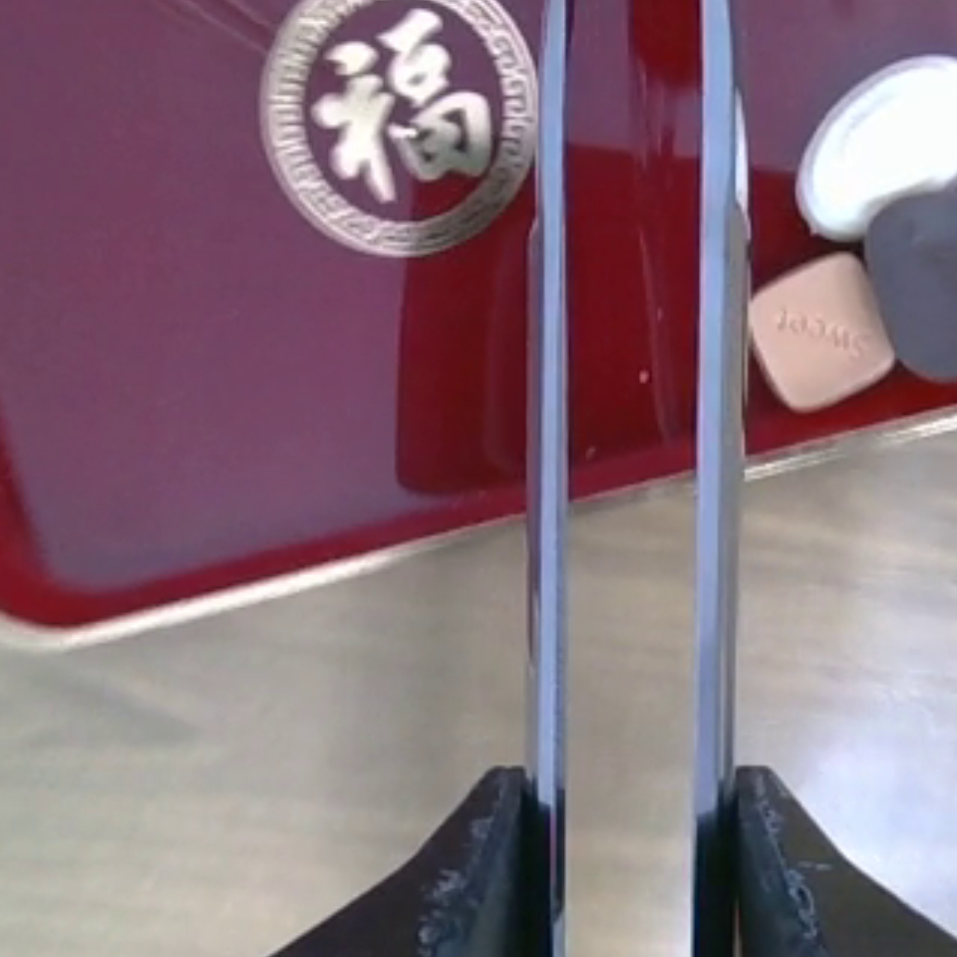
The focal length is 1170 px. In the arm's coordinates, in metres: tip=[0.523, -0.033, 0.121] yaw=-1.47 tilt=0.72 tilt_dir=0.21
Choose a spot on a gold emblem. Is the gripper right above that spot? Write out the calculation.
Gold emblem: pixel (399, 79)
Going straight down, the gripper lands at: (682, 660)
Error right in the picture ≈ -0.054 m
Error up in the picture ≈ 0.117 m
Picture right, in the arm's axes = (cos(yaw), sin(yaw)) = (cos(-1.47), sin(-1.47)) = (0.101, -0.995)
Picture up, in the arm's axes = (-sin(yaw), cos(yaw)) = (0.995, 0.101)
Move = error right · picture right + error up · picture up = -0.054 · (0.101, -0.995) + 0.117 · (0.995, 0.101) = (0.111, 0.066) m
Goal = tip + move = (0.523, -0.033) + (0.111, 0.066) = (0.634, 0.033) m
Length of the move = √(0.111² + 0.066²) = 0.129 m
Lined up (within 0.02 m)? 0.129 ≥ 0.02, so no
